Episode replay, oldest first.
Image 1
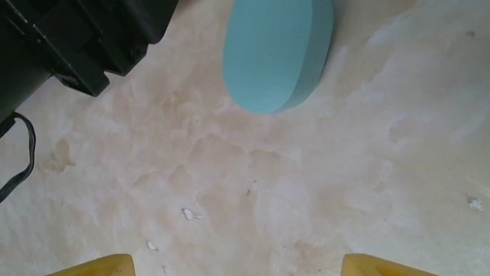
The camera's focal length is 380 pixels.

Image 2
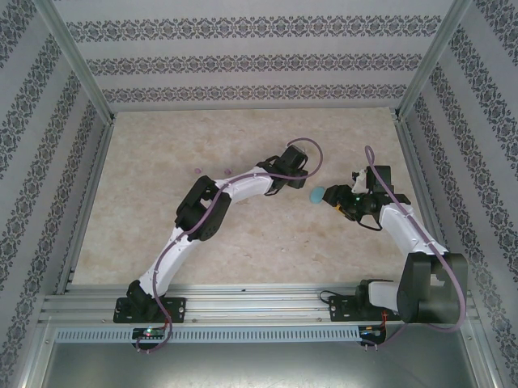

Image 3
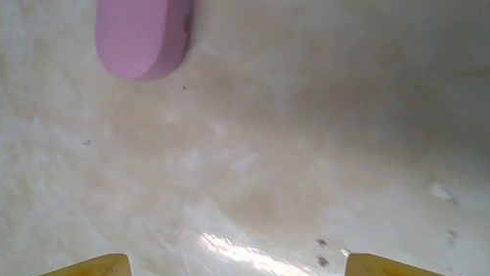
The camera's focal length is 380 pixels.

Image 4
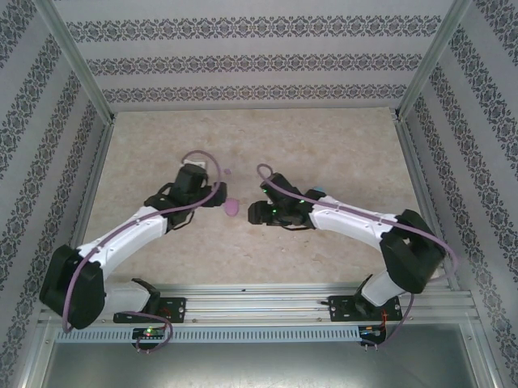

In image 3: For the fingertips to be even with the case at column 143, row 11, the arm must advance 0.104 meters.
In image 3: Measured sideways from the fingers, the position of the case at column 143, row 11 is 0.041 meters left.
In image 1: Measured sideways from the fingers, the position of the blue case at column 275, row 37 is 0.015 meters right.
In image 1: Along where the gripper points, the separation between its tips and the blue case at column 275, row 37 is 0.081 meters.
